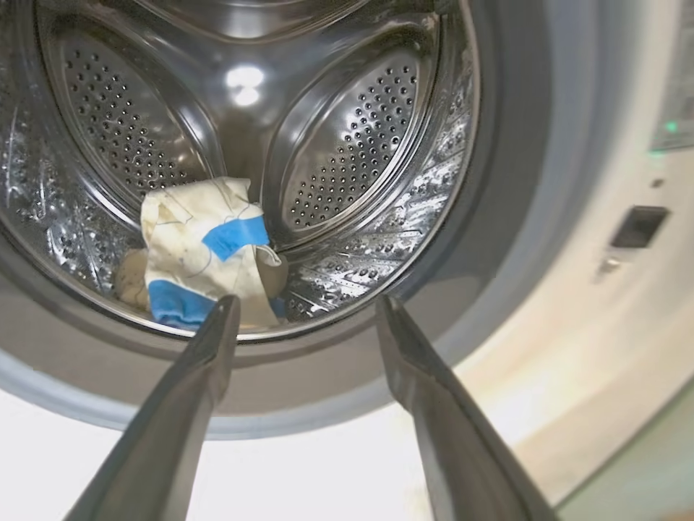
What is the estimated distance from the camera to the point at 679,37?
0.13 meters

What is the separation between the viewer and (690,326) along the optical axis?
198mm

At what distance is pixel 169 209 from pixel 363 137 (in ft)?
0.91

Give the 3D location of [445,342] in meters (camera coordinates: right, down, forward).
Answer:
(0.054, 0.046, 0.202)

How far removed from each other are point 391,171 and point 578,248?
1.203ft

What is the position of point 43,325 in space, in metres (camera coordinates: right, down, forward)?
(-0.192, 0.042, 0.199)

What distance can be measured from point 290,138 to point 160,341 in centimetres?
31.7

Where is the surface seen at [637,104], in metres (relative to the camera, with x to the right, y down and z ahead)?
(0.111, -0.060, 0.140)

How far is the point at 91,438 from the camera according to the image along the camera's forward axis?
21.3cm

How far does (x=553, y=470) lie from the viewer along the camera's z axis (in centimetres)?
28.8

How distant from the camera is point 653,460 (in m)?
0.31

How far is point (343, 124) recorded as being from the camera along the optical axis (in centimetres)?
47.5

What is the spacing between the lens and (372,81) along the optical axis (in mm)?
450

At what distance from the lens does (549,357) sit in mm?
224

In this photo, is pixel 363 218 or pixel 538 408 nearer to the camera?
pixel 538 408

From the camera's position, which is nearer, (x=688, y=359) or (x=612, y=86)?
(x=612, y=86)

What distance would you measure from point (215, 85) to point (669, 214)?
0.44 metres

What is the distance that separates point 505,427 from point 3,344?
12.20 inches

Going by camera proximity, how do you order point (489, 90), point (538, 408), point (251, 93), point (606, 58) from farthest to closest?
point (251, 93), point (538, 408), point (489, 90), point (606, 58)

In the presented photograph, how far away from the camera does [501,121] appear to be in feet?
0.56

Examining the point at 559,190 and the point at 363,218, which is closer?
the point at 559,190

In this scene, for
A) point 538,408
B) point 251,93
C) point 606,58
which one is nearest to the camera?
point 606,58

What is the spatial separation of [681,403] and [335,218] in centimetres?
41.8
